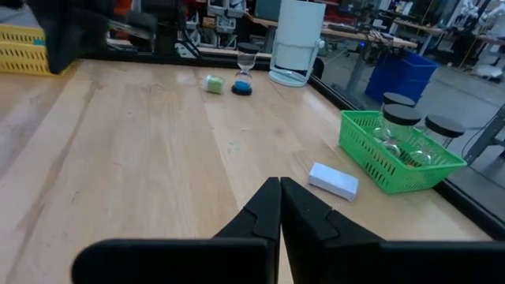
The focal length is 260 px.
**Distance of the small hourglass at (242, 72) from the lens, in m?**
~0.542 m.

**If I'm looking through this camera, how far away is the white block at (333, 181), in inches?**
~12.9 in.

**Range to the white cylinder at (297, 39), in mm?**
~589 mm.

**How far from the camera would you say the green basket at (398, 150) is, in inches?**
~14.2 in.

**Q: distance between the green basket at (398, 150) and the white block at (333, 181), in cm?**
~11.5 cm.

